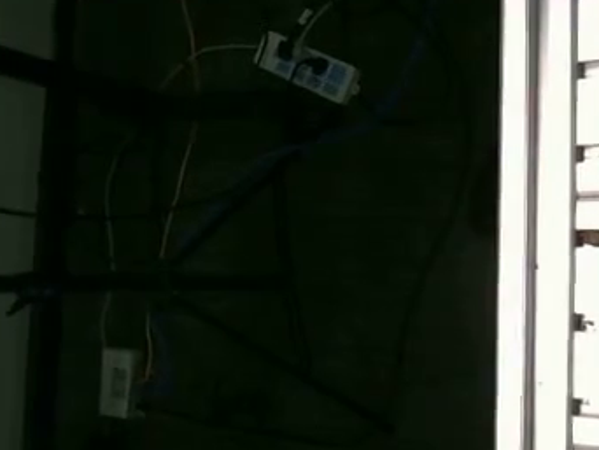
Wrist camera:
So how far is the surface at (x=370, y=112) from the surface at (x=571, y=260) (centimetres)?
around 104.2 cm
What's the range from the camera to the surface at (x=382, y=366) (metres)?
around 1.254 m
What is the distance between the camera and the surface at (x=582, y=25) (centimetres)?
around 29.9 cm
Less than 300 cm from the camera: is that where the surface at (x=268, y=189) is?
yep
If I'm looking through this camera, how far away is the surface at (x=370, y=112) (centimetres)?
around 131.0 cm
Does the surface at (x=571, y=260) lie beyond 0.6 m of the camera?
nope
